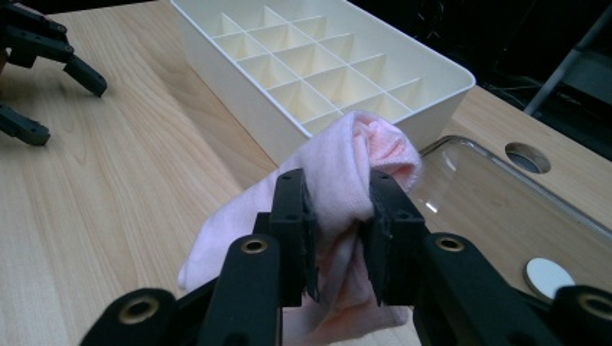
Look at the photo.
- the spot at (456,176)-to-spot at (482,80) depth gap: 138 centimeters
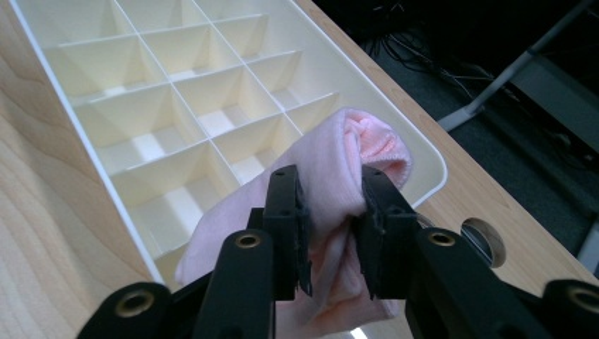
- the spot at (254,257)-to-spot at (345,92) depth gap: 21 centimeters
